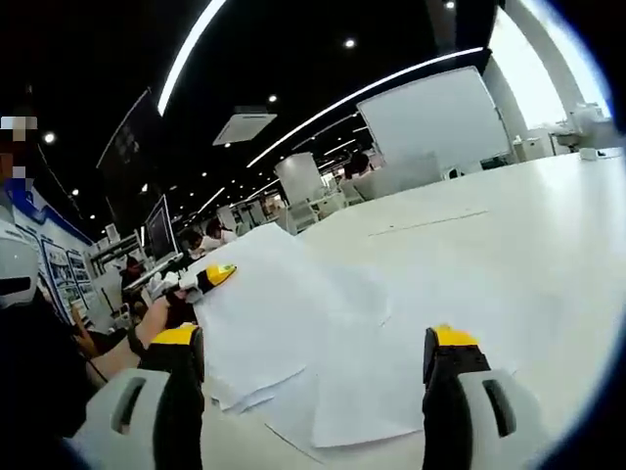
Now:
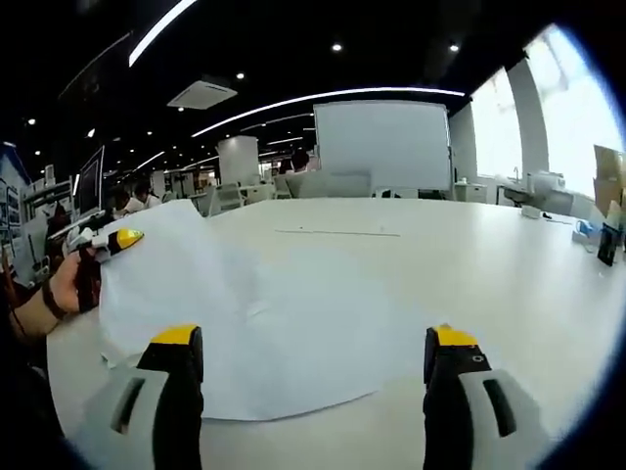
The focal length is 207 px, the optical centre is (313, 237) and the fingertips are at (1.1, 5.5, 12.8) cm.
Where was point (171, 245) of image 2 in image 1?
[270, 271]
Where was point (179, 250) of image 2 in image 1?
[281, 274]
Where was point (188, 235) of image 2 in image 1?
[283, 258]
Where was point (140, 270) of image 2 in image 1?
[238, 303]
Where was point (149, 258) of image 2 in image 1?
[246, 289]
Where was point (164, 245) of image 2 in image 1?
[261, 272]
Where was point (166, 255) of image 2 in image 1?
[267, 282]
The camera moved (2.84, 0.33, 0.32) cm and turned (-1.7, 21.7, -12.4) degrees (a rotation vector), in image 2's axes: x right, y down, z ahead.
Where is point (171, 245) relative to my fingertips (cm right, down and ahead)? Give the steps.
In image 1: (270, 271)
Lens distortion: too large to triangulate
Depth by eye ≈ 24.9 cm
Right of the camera ≈ -20.7 cm
Down from the camera ≈ 1.1 cm
From the fingertips = (right, down, depth) - fingertips = (-20.7, 1.1, 24.9) - (1.1, 5.5, 12.8) = (-21.8, -4.4, 12.1) cm
Would the fingertips close on that exact spot? no
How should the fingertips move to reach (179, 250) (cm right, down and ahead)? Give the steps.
In image 1: (281, 274)
Lens distortion: too large to triangulate
Depth by eye ≈ 24.7 cm
Right of the camera ≈ -19.0 cm
Down from the camera ≈ 1.8 cm
From the fingertips = (right, down, depth) - fingertips = (-19.0, 1.8, 24.7) - (1.1, 5.5, 12.8) = (-20.1, -3.7, 11.9) cm
Would the fingertips close on that exact spot? no
